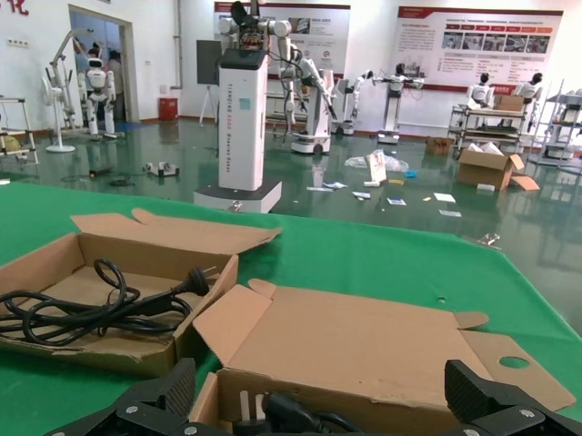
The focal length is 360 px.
The distance from the camera to the spot at pixel (561, 214) comes out to 3.51m.
Between the lid at (365, 349) and the plug at (282, 414), the one that lies farther from the camera is the lid.
Ranking the spot at pixel (436, 38) and the spot at pixel (177, 317) by depth, the farther comes out as the spot at pixel (436, 38).
Of the two, the spot at pixel (49, 101) and the spot at pixel (501, 85), the farther is the spot at pixel (501, 85).
The distance from the camera to the spot at pixel (121, 100) is 6.58m.
